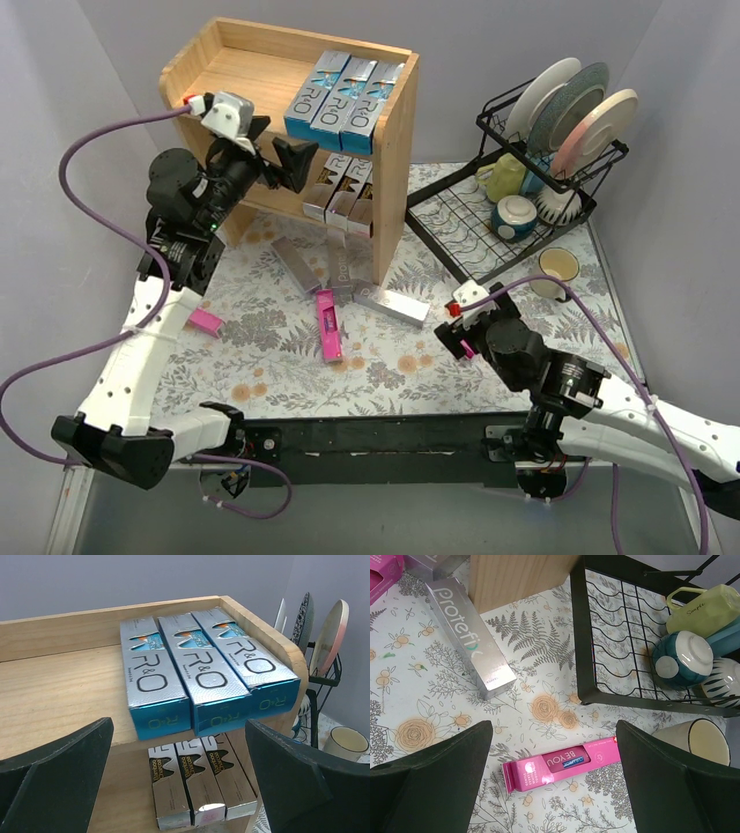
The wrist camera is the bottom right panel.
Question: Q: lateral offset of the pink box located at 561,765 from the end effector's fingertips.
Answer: 0.9 cm to the right.

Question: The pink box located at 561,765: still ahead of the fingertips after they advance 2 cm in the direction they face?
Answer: Yes.

